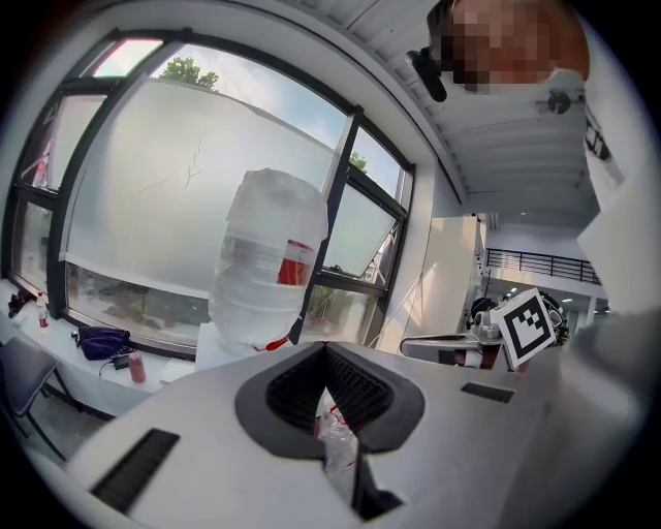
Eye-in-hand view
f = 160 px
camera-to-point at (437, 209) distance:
1.42 metres
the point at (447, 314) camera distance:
1.02 metres
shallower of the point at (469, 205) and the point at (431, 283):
the point at (431, 283)
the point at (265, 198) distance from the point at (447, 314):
1.39 metres
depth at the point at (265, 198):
0.31 metres
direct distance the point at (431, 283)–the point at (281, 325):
1.31 metres
